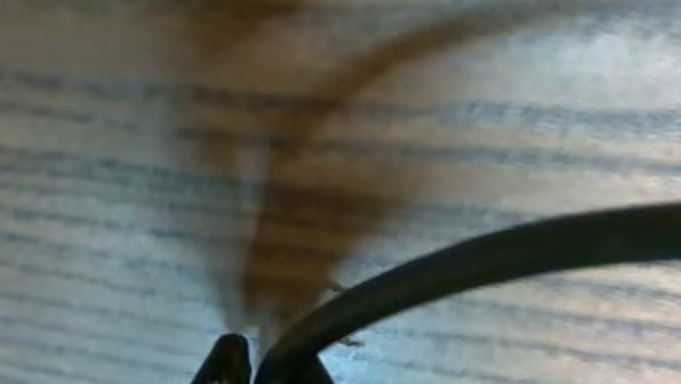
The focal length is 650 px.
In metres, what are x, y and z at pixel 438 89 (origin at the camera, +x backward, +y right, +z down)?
(-0.084, 0.012, -0.013)

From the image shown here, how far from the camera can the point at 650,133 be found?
88 millimetres

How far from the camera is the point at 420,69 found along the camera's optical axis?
82 mm

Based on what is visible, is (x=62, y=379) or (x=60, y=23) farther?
(x=62, y=379)

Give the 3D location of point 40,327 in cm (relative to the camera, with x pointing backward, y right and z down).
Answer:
(-10.3, -4.9, 2.2)

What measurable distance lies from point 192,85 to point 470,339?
58 millimetres

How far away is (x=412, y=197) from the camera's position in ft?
0.302

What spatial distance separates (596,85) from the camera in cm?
8.4

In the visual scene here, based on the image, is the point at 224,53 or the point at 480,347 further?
the point at 480,347

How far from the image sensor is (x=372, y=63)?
82mm

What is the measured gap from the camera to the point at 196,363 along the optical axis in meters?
0.107

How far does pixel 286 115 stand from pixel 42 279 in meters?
0.048

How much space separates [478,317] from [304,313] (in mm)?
26

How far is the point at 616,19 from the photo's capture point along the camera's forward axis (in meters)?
0.080

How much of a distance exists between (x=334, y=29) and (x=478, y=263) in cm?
4.0

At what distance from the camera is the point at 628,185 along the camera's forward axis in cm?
9.1

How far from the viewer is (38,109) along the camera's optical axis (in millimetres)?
84

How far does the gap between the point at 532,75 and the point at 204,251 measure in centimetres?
5.2

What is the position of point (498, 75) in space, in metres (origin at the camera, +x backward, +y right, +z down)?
(-0.083, 0.020, -0.015)

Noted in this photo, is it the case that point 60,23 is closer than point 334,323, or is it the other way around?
point 60,23
